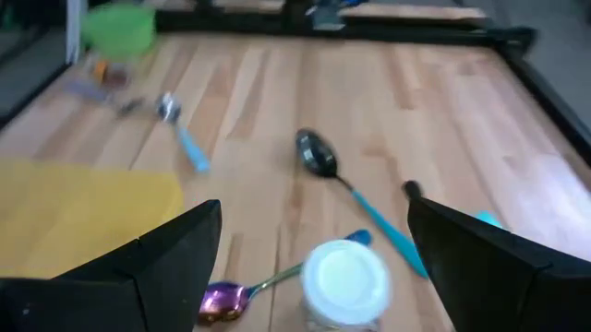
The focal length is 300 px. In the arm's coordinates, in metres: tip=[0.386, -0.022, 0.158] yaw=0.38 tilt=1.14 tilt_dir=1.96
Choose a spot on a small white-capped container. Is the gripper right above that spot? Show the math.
Small white-capped container: at (345, 275)
Spot straight below the gripper: (317, 284)
Offset right in the image ≈ 0.014 m
Offset up in the image ≈ 0.004 m
Image right, in the arm's axes = (cos(yaw), sin(yaw)) = (cos(0.38), sin(0.38)) = (0.929, 0.371)
Image up, in the arm's axes = (-sin(yaw), cos(yaw)) = (-0.371, 0.929)
Move = offset right × image right + offset up × image up = 0.014 × (0.929, 0.371) + 0.004 × (-0.371, 0.929) = (0.012, 0.009) m
Target = tip + move = (0.386, -0.022) + (0.012, 0.009) = (0.398, -0.013) m
Length of the move = √(0.012² + 0.009²) = 0.015 m
Lined up (within 0.02 m)? 0.015 < 0.02, so yes
